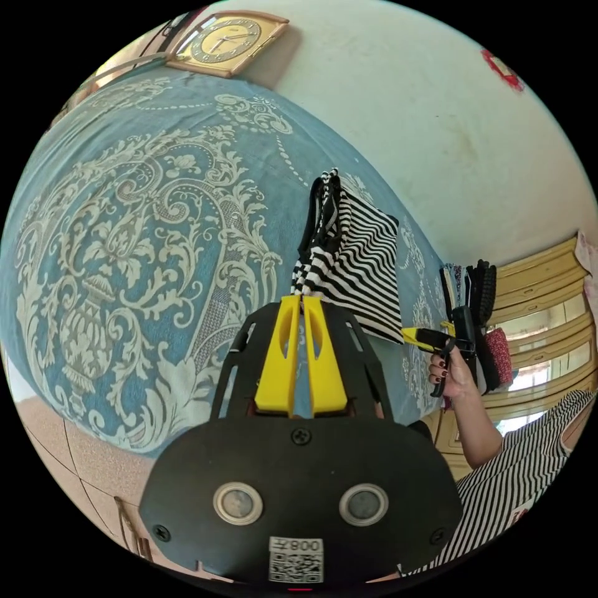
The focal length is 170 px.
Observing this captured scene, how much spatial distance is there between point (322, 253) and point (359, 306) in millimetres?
118

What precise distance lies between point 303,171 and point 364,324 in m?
0.340

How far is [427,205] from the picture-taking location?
760 mm

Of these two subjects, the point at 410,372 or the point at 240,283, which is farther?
the point at 410,372

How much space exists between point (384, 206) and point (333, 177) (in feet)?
1.216

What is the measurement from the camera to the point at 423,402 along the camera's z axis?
41.5cm

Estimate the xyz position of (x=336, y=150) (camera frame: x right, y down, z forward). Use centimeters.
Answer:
(12.2, -52.3, 45.4)

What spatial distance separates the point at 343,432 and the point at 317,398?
19mm

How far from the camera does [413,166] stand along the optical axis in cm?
57.8

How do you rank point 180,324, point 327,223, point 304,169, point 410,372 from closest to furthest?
point 180,324
point 327,223
point 304,169
point 410,372

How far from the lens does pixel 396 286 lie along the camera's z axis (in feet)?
1.329

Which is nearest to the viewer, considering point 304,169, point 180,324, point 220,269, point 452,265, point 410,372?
point 180,324

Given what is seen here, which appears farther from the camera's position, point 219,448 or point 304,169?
point 304,169

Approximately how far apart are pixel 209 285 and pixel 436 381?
1.518ft

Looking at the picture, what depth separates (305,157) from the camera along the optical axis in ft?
1.104

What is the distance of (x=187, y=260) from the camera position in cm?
16.2

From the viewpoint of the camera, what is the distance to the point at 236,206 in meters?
0.210

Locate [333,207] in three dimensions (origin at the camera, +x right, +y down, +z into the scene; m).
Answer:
(0.059, -0.174, 0.285)

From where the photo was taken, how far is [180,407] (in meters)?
0.124

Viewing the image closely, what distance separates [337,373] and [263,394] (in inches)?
1.29

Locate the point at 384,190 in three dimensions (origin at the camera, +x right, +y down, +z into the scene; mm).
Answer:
(359, -487, 613)

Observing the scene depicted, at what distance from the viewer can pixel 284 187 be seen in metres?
0.272

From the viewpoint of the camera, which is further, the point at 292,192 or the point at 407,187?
the point at 407,187
